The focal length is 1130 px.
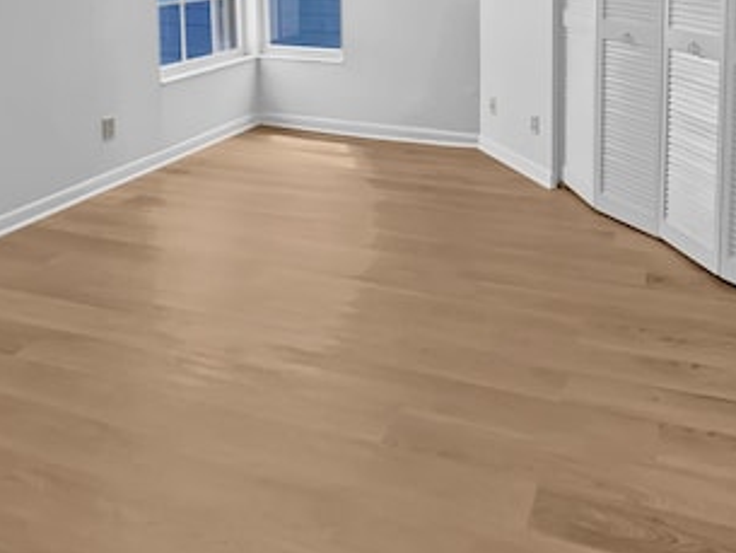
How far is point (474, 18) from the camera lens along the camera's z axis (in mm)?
6678

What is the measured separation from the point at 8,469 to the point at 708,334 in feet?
7.39

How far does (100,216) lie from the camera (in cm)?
516

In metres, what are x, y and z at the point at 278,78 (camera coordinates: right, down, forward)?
(-0.58, -1.30, 7.33)

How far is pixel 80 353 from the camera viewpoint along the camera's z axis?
3.56 meters

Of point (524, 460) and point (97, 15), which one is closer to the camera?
point (524, 460)

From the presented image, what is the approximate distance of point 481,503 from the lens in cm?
273

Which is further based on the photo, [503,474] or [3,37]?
[3,37]

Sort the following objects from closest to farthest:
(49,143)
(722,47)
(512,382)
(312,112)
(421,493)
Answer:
1. (421,493)
2. (512,382)
3. (722,47)
4. (49,143)
5. (312,112)

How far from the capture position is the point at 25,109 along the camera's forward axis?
4.86m

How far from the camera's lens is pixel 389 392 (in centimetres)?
333

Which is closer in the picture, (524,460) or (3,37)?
(524,460)

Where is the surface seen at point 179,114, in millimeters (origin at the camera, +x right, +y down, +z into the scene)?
(-1073, -921, 6356)

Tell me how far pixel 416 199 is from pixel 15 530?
3.35 meters

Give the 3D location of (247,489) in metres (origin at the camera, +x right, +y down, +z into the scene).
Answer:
(-0.29, 0.51, 2.77)

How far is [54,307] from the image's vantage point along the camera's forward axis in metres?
3.96

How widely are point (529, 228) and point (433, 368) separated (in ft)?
5.61

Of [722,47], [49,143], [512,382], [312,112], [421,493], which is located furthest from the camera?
[312,112]

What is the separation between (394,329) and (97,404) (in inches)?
42.2

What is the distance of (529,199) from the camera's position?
560 cm

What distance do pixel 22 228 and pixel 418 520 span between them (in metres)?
2.88

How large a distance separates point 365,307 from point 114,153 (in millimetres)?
2209

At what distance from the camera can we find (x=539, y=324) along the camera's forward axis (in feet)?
12.8
